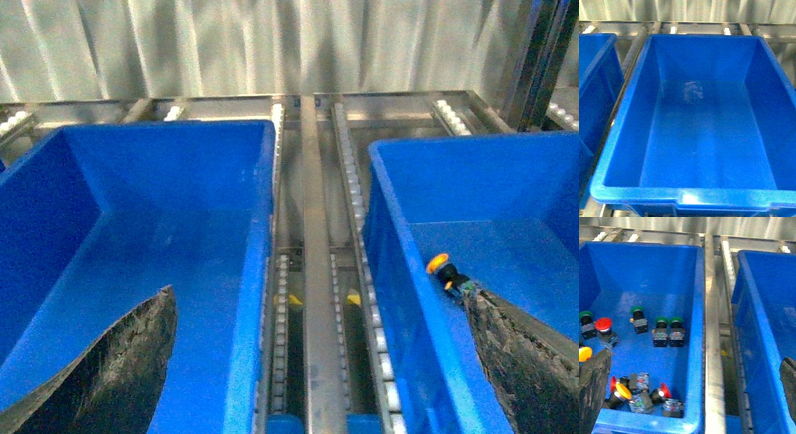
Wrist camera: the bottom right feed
<question>Horizontal alignment with the yellow button at pixel (583, 354) requires moving which way, left or right?</question>
<answer>To center on the yellow button at pixel (583, 354), the arm must translate left.</answer>
